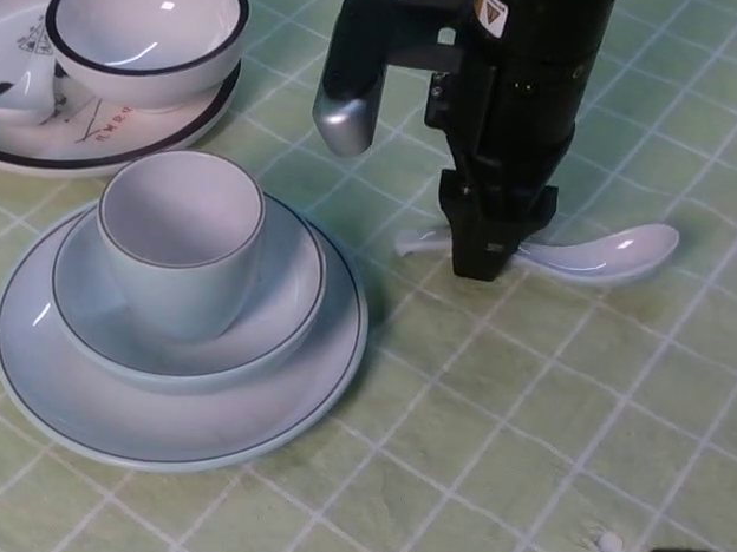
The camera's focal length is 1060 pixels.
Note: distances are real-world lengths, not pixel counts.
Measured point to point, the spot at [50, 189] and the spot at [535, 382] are 29 centimetres apart.
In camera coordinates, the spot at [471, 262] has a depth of 55 centimetres.
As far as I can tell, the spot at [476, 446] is 50 centimetres from the camera.
